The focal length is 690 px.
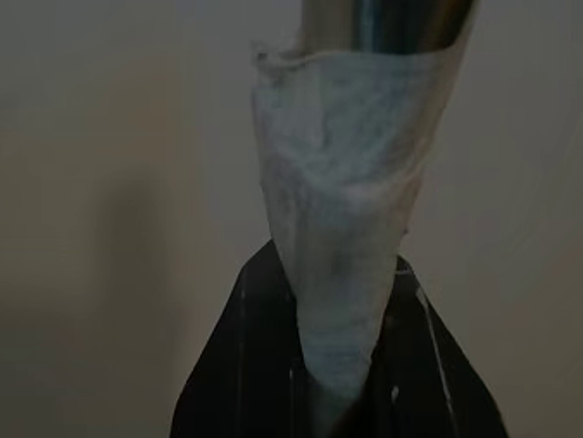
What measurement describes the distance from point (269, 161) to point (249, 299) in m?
0.02

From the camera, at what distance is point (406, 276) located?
0.08 m

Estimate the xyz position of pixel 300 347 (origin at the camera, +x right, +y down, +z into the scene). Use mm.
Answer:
(1, 14, 76)

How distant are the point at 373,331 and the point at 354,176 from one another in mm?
19

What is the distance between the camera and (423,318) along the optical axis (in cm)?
7.9

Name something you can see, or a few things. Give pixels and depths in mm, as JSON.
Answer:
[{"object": "broom handle", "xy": [333, 228], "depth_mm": 66}]

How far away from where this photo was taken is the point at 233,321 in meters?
0.08

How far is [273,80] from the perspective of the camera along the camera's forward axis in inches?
2.52

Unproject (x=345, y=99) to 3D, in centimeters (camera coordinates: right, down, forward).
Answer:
(0.5, -1.1, 6.2)

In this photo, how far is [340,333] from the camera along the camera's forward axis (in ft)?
0.24

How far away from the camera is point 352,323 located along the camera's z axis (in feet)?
0.24

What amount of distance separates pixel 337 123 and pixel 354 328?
22 mm

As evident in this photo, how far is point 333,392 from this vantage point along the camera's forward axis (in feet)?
0.25

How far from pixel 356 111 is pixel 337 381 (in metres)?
0.03

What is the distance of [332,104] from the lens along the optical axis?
0.06 metres
